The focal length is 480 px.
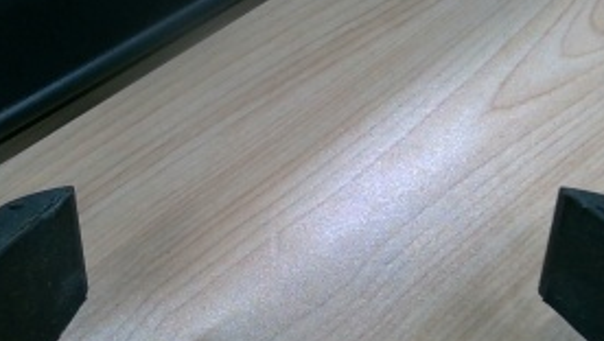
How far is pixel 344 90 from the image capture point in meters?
0.202

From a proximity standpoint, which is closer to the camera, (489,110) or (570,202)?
(570,202)

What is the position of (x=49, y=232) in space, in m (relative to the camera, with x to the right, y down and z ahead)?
(-0.042, 0.010, 0.076)

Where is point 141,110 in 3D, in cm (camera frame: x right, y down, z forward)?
(-7.2, -2.7, 20.7)

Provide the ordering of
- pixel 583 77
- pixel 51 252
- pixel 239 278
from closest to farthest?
pixel 51 252, pixel 239 278, pixel 583 77

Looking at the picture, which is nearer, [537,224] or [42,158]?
[537,224]

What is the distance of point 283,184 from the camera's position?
176 millimetres

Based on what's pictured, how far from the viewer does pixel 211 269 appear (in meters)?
0.158

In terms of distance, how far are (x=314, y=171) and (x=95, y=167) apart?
3.56 inches

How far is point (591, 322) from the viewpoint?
0.285ft

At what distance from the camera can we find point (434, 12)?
22.6 cm

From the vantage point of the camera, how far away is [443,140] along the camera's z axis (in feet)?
0.594

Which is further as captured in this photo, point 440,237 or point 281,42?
point 281,42

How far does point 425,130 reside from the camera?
185 mm

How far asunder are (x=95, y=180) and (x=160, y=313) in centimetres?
6.7

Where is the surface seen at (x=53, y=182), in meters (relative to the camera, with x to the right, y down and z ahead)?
(-0.102, 0.005, 0.187)

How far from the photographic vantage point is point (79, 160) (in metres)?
0.193

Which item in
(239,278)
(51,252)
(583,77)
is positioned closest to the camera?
(51,252)

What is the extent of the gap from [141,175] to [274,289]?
0.074 m

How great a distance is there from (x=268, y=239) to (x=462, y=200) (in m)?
0.067

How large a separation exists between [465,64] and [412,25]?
34 mm

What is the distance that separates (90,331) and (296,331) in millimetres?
67

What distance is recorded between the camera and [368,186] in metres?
0.172
